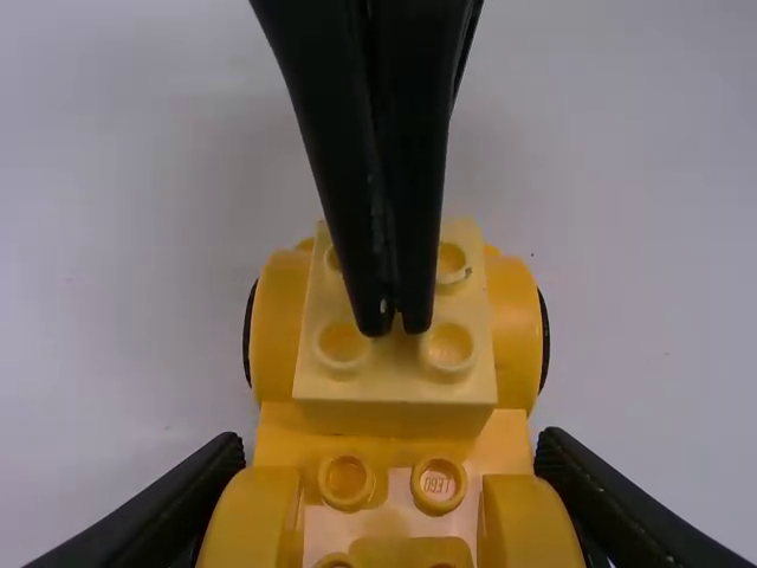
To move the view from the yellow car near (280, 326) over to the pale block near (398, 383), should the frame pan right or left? right
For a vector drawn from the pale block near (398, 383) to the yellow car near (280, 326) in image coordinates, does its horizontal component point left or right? left
